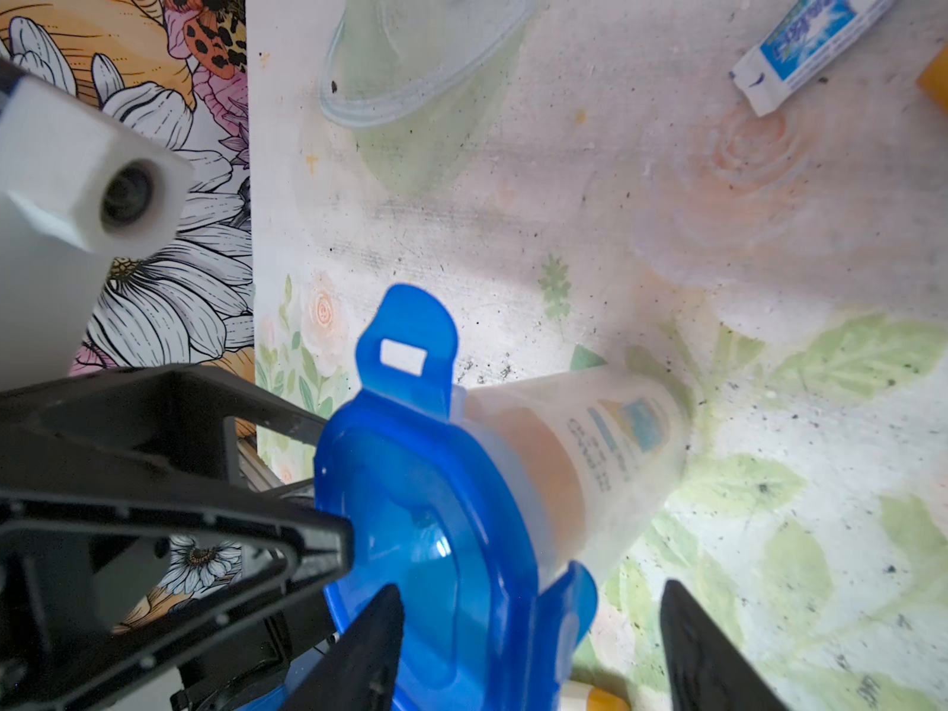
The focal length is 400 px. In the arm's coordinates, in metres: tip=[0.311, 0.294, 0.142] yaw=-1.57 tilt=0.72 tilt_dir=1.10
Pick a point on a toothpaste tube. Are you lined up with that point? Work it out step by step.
Toothpaste tube: at (802, 31)
Where the gripper would land, going straight down: (532, 598)
Gap right in the image ≈ 0.028 m
Gap up in the image ≈ 0.159 m
Image right, in the arm's axes = (cos(yaw), sin(yaw)) = (cos(-1.57), sin(-1.57)) = (0.001, -1.000)
Image up, in the arm's axes = (-sin(yaw), cos(yaw)) = (1.000, 0.001)
Move = gap right × image right + gap up × image up = 0.028 × (0.001, -1.000) + 0.159 × (1.000, 0.001) = (0.159, -0.028) m
Target = tip + move = (0.311, 0.294) + (0.159, -0.028) = (0.470, 0.266) m
Distance to move = √(0.159² + (-0.028)²) = 0.161 m
Lined up (within 0.02 m)? 0.161 ≥ 0.02, so no
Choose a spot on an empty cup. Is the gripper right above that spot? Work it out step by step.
Empty cup: at (415, 80)
Where the gripper would land, going straight down: (532, 598)
Gap right in the image ≈ -0.208 m
Gap up in the image ≈ 0.210 m
Image right, in the arm's axes = (cos(yaw), sin(yaw)) = (cos(-1.57), sin(-1.57)) = (0.001, -1.000)
Image up, in the arm's axes = (-sin(yaw), cos(yaw)) = (1.000, 0.001)
Move = gap right × image right + gap up × image up = -0.208 × (0.001, -1.000) + 0.210 × (1.000, 0.001) = (0.210, 0.208) m
Target = tip + move = (0.311, 0.294) + (0.210, 0.208) = (0.521, 0.502) m
Distance to move = √(0.210² + 0.208²) = 0.296 m
Lined up (within 0.02 m)? 0.296 ≥ 0.02, so no
